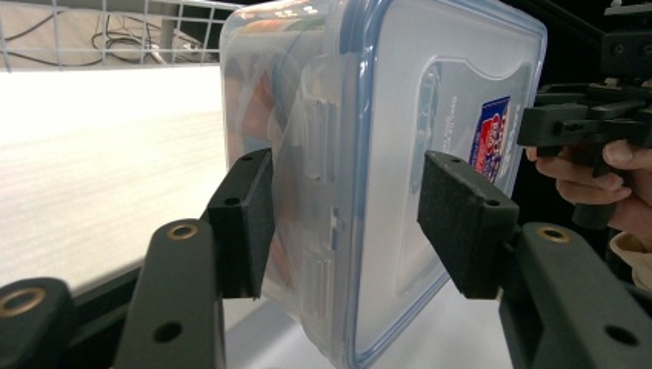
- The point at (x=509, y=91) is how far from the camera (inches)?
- approximately 8.2 inches
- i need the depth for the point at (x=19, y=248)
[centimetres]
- approximately 30.7 centimetres
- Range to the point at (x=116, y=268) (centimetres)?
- approximately 32.9 centimetres
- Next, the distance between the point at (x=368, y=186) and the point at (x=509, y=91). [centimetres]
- approximately 15.8 centimetres
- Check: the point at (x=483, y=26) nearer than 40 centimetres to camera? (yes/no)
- yes
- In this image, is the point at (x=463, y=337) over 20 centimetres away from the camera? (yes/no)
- yes
